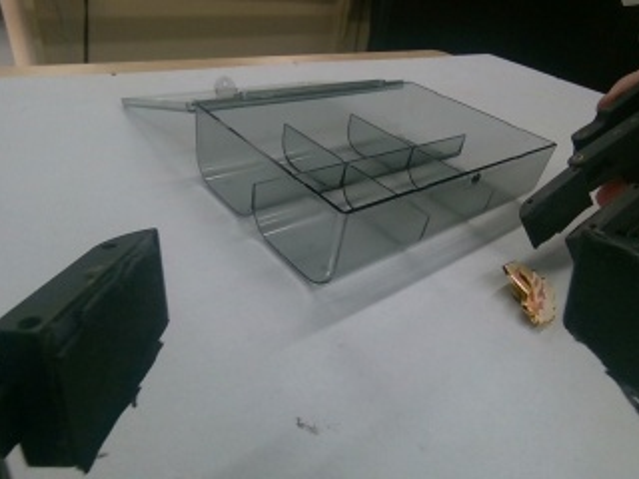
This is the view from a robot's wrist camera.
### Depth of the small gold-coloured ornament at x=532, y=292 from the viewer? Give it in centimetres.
20.3

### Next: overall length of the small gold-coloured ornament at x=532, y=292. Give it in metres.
0.032

